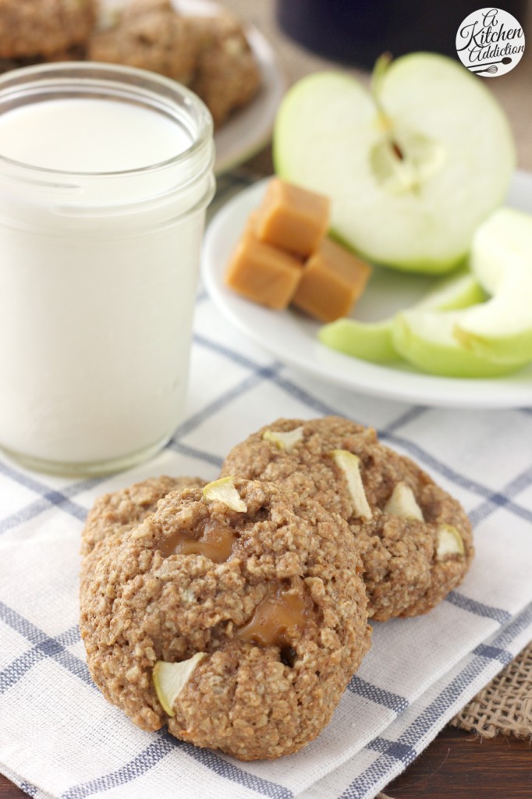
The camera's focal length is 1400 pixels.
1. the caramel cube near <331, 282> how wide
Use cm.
2.0
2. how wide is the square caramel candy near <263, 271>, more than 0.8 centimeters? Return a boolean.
True
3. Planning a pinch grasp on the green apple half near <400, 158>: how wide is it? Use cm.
8.1
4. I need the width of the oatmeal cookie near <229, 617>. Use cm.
6.4
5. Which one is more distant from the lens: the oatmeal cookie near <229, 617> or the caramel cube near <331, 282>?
caramel cube
